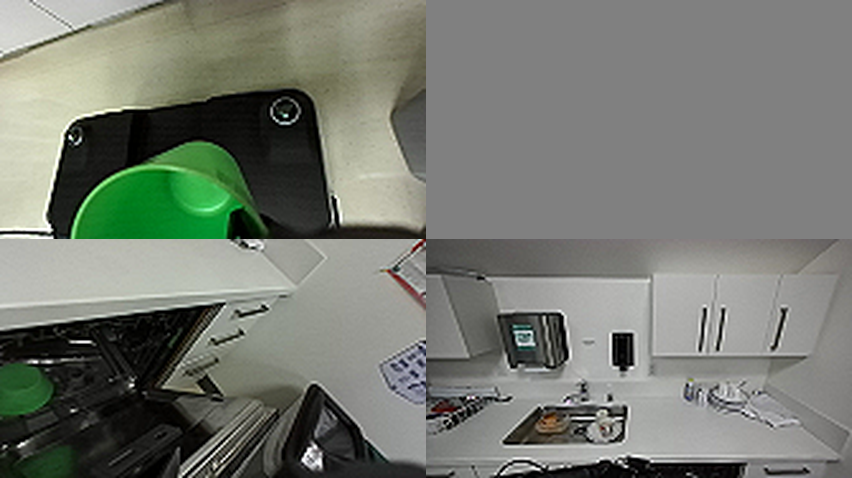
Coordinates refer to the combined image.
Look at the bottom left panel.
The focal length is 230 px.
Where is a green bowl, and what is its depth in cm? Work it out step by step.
Position in the image: (21, 387)
Edge pixels: (26, 365), (26, 412)
Span in pixels = 412 - 365 = 47 px
True span: about 17.6 cm
Depth = focal length * true span / span in pixels = 230 * 17.6 / 47 = 86.1 cm
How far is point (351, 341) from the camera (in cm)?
101.9
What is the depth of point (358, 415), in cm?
107.6
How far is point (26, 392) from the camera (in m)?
0.816
